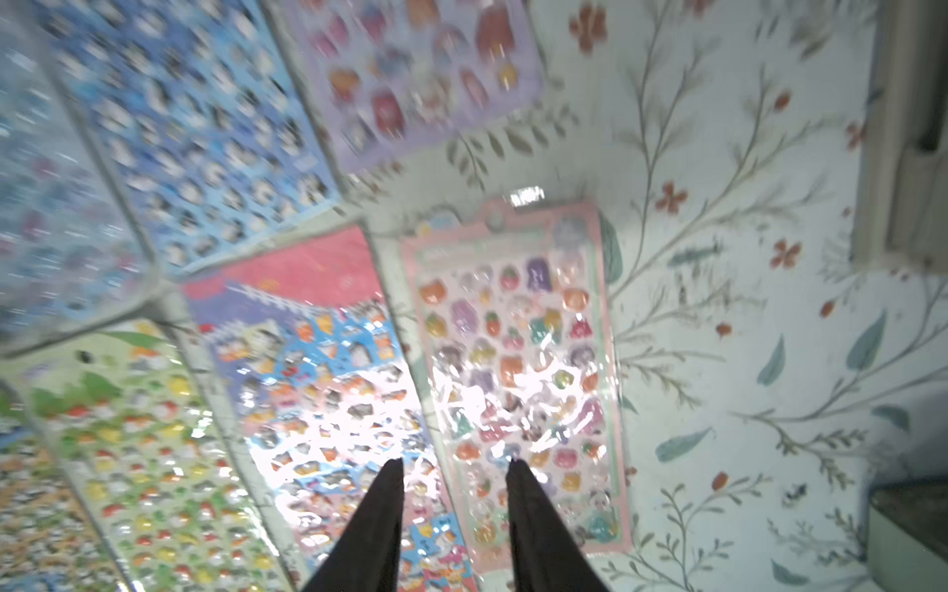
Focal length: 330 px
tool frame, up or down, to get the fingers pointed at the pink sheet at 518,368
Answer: Down.
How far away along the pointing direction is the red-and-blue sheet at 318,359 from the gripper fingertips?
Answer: 78 millimeters.
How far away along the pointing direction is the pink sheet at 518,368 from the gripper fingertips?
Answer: 76 millimeters.
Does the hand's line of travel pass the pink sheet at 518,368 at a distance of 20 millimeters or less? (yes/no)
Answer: No.
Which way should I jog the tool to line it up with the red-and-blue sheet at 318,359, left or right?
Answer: Left.
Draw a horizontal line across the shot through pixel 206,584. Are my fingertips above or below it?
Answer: Above.
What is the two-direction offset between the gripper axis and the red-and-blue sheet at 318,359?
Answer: 75 millimeters left / 20 millimeters down.
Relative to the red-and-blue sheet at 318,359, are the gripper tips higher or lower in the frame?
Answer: Lower.
